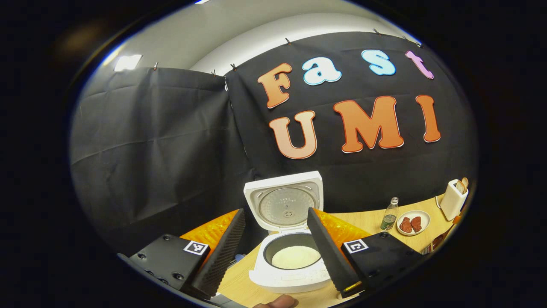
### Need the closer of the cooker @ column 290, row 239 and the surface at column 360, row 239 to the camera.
the surface at column 360, row 239

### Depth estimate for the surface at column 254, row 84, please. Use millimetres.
951 millimeters

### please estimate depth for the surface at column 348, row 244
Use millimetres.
63 millimeters

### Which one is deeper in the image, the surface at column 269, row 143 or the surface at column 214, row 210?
the surface at column 269, row 143

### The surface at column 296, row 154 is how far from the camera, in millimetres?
882 millimeters

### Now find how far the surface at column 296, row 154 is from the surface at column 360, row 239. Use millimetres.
826 millimeters

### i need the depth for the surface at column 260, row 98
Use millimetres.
946 millimeters

